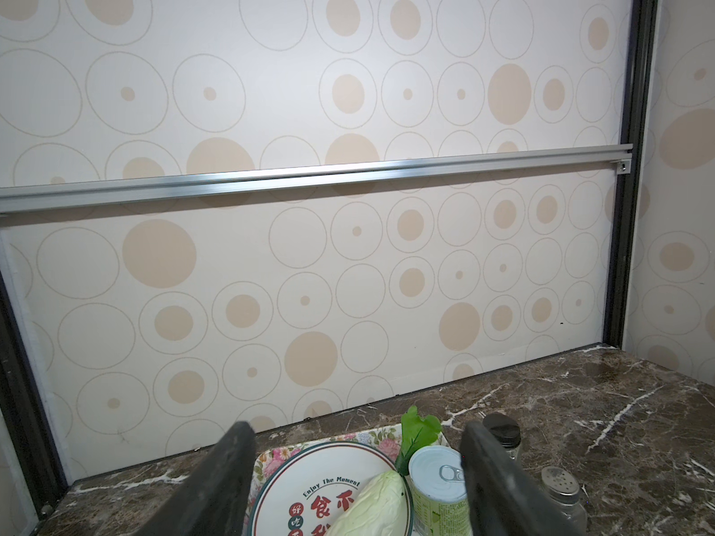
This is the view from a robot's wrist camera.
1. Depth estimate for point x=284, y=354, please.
I'd say 57 cm.
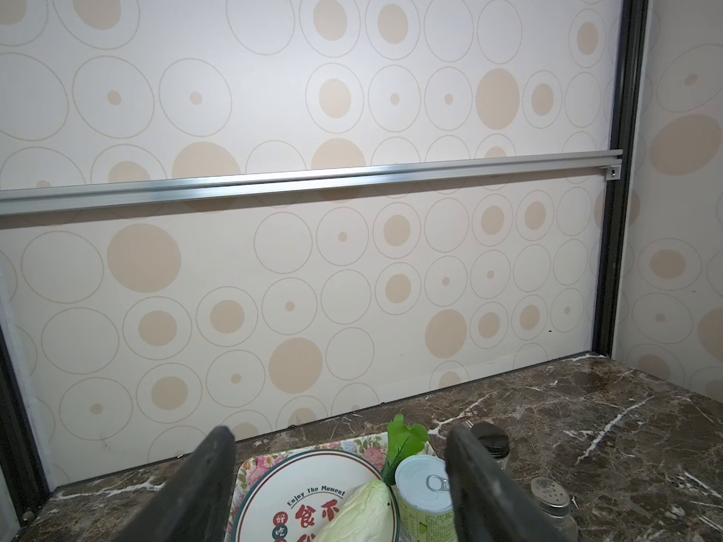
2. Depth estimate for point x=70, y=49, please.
I'd say 39 cm.
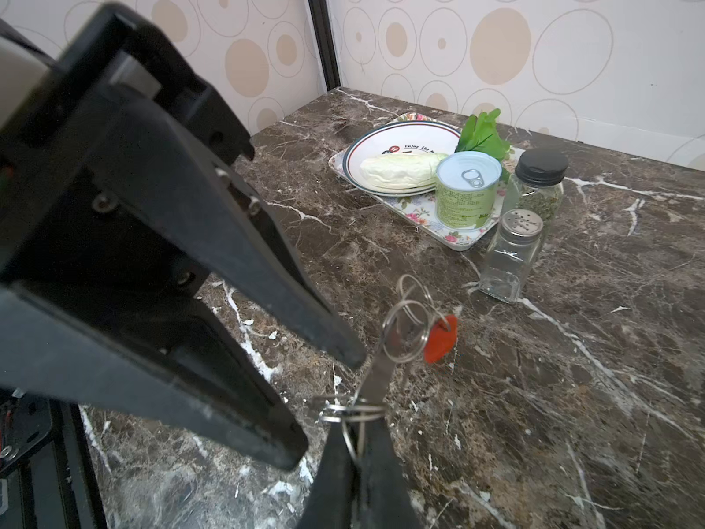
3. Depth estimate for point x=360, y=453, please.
I'd say 8 cm.
